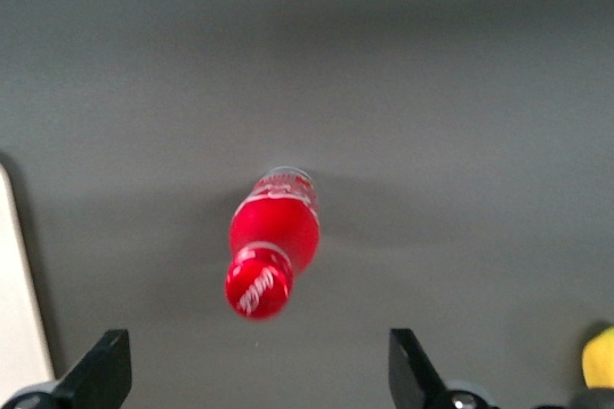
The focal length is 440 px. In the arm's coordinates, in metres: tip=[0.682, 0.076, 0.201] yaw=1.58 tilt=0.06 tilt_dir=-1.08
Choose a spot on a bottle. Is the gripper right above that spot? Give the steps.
Bottle: pixel (275, 230)
Spot straight below the gripper: (261, 309)
Error right in the picture ≈ 0.003 m
Error up in the picture ≈ 0.024 m
Picture right, in the arm's axes = (cos(yaw), sin(yaw)) = (cos(1.58), sin(1.58)) = (-0.009, 1.000)
Picture up, in the arm's axes = (-sin(yaw), cos(yaw)) = (-1.000, -0.009)
Move = error right × picture right + error up × picture up = 0.003 × (-0.009, 1.000) + 0.024 × (-1.000, -0.009) = (-0.024, 0.003) m
Goal = tip + move = (0.682, 0.076) + (-0.024, 0.003) = (0.658, 0.079) m
Distance to move = √((-0.024)² + 0.003²) = 0.024 m
Lined up (within 0.02 m)? 0.024 ≥ 0.02, so no
